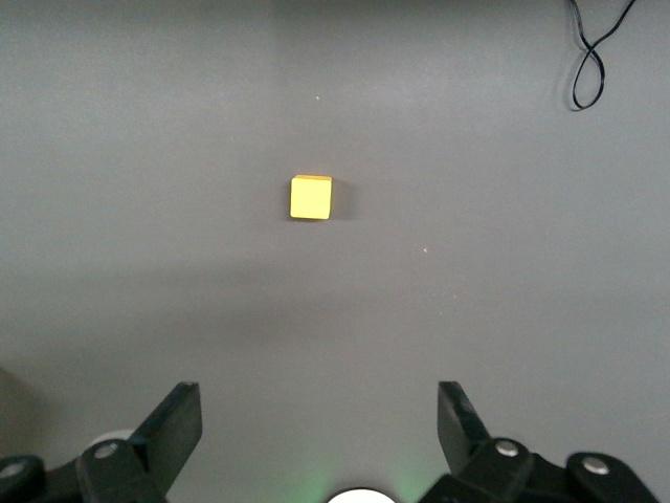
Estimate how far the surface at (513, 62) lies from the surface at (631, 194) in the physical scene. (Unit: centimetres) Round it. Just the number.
25

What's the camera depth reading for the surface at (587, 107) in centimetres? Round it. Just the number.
54

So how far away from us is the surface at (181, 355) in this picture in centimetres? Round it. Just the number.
64

